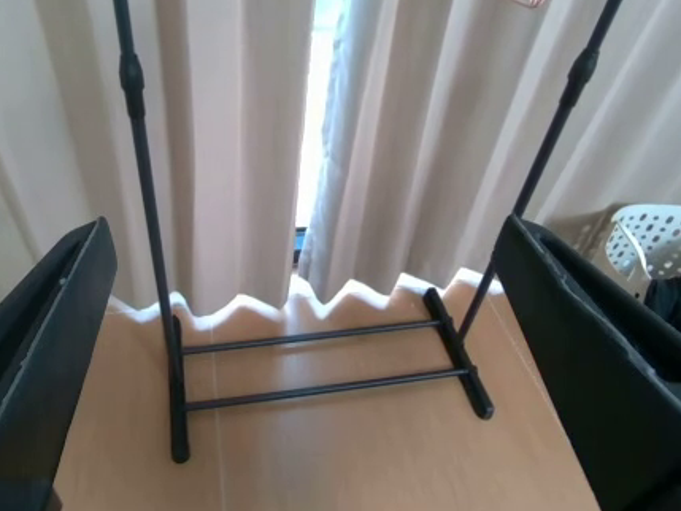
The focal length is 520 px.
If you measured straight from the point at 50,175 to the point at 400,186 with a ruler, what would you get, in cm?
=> 80.6 centimeters
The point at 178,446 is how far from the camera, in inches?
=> 46.8 inches
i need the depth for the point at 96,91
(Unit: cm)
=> 96.6 centimeters
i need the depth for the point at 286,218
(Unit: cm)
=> 128.6 centimeters
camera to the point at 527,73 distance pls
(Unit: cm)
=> 114.4 centimeters
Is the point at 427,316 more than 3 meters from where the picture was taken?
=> no
